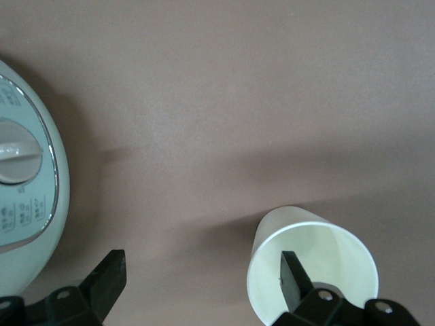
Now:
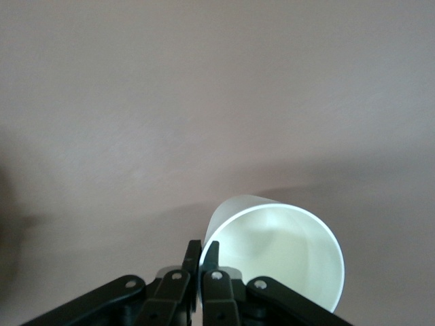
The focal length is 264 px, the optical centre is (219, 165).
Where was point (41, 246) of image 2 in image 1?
[123, 185]
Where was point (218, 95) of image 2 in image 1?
out of view
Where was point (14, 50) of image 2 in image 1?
out of view
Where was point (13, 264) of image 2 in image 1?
[94, 207]
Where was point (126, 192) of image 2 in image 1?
[216, 114]
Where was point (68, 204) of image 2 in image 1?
[150, 134]
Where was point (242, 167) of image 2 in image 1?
[358, 71]
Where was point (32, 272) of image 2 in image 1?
[115, 214]
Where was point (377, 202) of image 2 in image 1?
out of view
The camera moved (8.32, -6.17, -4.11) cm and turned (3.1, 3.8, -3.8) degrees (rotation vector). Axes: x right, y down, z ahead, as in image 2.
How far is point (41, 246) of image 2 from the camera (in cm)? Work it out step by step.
In image 1: (123, 185)
Lens distortion: small
Corrected for the turn = (123, 185) rotated by (-3.1, -3.8, 3.8) degrees = (100, 193)
Shift in x = 100 - 41 = 59 px
Pixels from centre = 100 - 219 = -119 px
Depth = (focal length * move right - pixels from centre * move ahead) / shift = (264 * 8.32 - (-119) * (-4.11)) / 59 = (2196.48 - 489.09) / 59 = 1707.39 / 59 = 28.9 cm
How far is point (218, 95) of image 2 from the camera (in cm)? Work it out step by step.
In image 1: out of view, so can't triangulate
Estimated depth ≈ 27.2 cm
